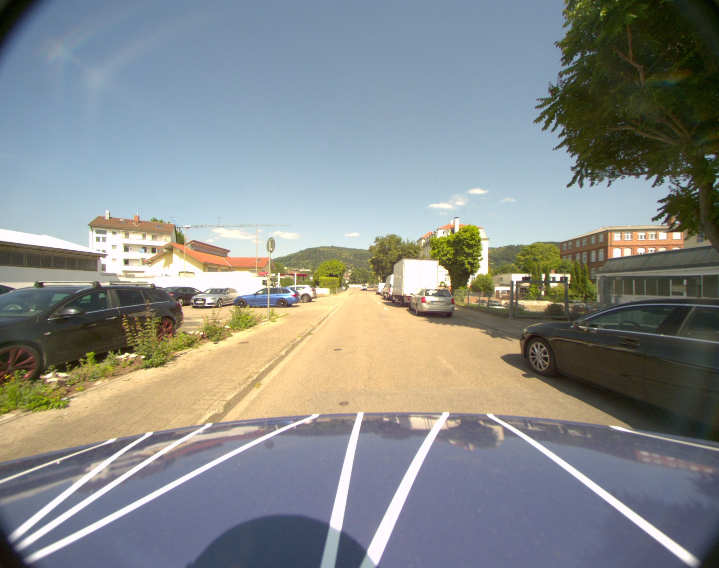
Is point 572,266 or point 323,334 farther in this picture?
point 572,266

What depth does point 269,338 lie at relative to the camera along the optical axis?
7.55 metres

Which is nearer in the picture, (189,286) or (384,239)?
(189,286)

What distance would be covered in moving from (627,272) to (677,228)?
3200 cm

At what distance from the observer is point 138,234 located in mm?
53185

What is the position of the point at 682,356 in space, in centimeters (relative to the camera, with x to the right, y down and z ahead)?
(320, 69, 252)

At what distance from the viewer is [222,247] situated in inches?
2023

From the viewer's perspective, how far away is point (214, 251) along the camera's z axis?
49.5 m

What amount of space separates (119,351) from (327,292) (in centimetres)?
3159

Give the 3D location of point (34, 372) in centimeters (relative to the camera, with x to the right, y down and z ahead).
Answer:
(-487, 128, 376)

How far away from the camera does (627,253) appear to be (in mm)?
58690

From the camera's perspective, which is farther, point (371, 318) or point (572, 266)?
point (572, 266)

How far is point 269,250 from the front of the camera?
950cm

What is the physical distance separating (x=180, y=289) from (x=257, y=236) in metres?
7.15

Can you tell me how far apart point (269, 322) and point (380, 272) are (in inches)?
1994

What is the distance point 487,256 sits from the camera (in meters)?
62.2

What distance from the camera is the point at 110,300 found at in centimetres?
512

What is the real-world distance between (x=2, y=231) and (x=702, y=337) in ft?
95.2

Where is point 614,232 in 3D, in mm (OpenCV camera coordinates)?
(62971, -13512, 62614)

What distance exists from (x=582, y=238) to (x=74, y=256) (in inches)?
3856

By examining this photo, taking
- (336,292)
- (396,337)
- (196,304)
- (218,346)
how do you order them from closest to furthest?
(218,346)
(396,337)
(196,304)
(336,292)

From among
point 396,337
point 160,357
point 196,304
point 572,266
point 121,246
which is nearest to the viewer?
point 160,357

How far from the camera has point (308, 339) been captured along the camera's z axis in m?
7.93
